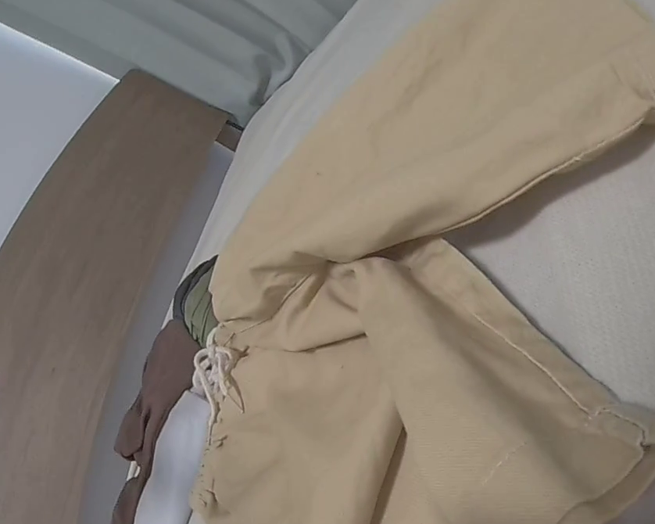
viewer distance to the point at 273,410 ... 30.4 centimetres
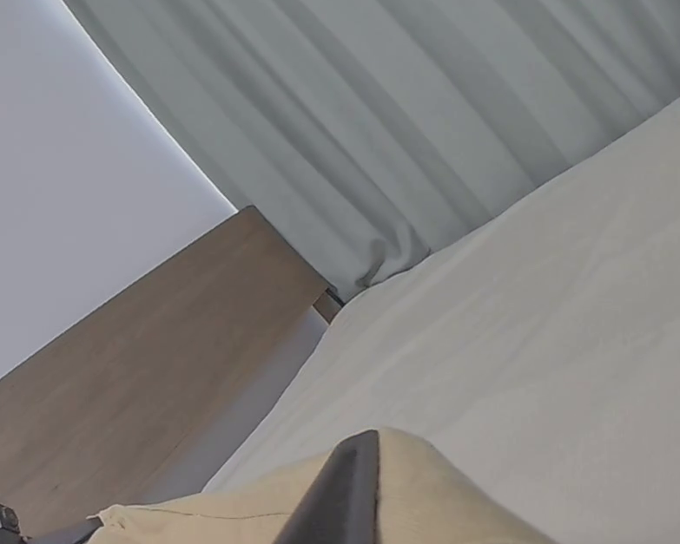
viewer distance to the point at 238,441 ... 115.1 centimetres
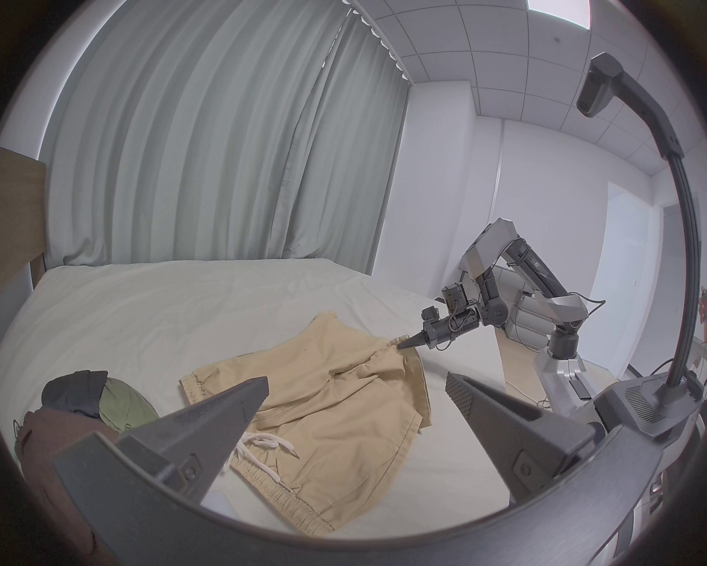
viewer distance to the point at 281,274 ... 101.3 centimetres
